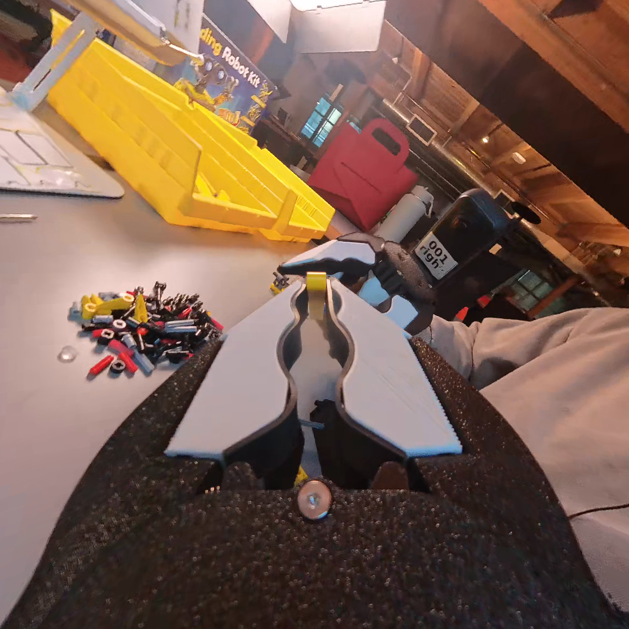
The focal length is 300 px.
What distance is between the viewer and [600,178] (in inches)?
125.52

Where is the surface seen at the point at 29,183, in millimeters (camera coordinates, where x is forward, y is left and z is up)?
(263, 246, 114)

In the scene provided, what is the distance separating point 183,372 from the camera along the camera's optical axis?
0.084m

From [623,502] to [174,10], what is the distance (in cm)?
56.1

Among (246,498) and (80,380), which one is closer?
(246,498)

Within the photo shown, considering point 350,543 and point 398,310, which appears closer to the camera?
point 350,543

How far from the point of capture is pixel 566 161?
3259 mm

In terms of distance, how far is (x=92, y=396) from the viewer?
0.567ft

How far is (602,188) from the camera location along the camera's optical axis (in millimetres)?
3220

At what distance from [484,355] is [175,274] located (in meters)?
0.406

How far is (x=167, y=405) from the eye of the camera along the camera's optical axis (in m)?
0.075

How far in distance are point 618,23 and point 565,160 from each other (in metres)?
1.128

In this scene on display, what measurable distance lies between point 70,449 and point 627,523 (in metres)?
0.331

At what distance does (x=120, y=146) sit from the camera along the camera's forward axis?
37.5 centimetres

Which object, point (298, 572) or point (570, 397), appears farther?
point (570, 397)

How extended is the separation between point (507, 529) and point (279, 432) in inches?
1.85

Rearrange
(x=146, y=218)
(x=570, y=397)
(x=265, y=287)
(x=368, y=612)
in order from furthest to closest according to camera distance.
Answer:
(x=265, y=287) > (x=146, y=218) > (x=570, y=397) > (x=368, y=612)

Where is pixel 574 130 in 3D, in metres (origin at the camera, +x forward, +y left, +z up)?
(3.105, -2.829, 1.990)

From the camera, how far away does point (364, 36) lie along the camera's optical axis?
1.751 feet

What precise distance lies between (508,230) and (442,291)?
1073 millimetres

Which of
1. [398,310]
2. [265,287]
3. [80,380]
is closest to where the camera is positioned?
[80,380]

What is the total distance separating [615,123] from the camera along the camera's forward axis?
2.931 m

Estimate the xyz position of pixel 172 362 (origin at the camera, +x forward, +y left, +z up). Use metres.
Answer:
(0.223, 0.105, -0.035)
